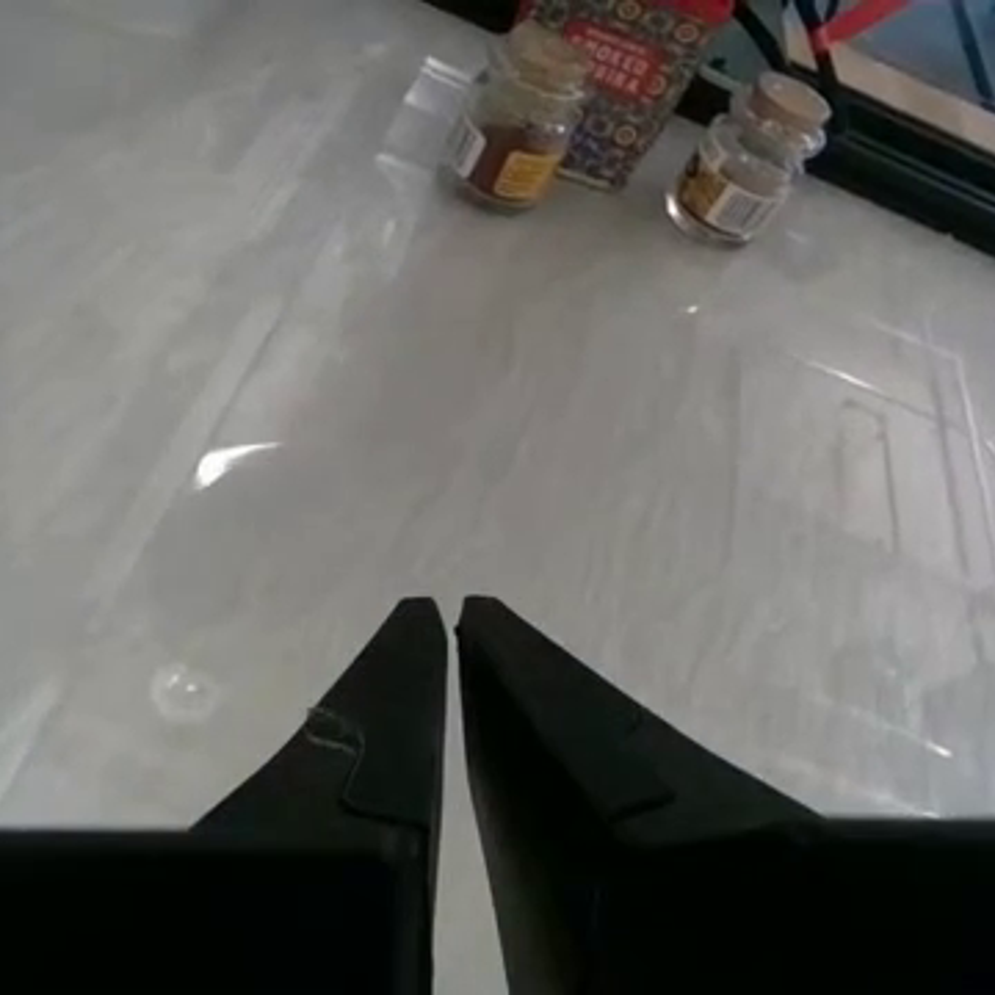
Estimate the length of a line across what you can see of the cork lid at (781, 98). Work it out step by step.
Actual size ~ 3.1 cm
Opposite edges: (752, 87), (826, 117)
Apparent size = sqrt((826 - 752)**2 + (117 - 87)**2) = 80 px
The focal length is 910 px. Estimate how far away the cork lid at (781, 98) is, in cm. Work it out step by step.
Distance = focal length * actual size / apparent size = 910 * 3.1 / 80 = 35.3 cm
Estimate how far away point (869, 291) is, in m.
0.387
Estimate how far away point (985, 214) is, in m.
0.434
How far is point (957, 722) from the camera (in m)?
0.258
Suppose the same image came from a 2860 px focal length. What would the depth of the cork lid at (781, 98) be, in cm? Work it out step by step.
Distance = focal length * actual size / apparent size = 2860 * 3.1 / 80 = 110.8 cm
